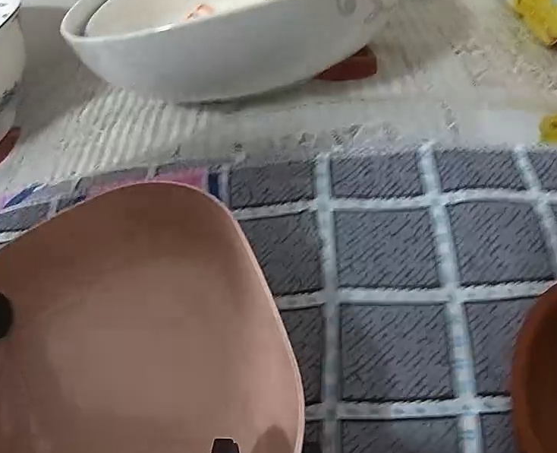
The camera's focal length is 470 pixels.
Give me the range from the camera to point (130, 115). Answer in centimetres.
27.3 cm.

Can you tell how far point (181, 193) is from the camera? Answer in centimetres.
16.1 cm.

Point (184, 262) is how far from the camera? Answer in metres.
0.162 m.

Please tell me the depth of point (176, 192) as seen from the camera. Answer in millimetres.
161 mm.

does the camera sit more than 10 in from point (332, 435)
No.

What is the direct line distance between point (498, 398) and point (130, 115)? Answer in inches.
9.7 in.

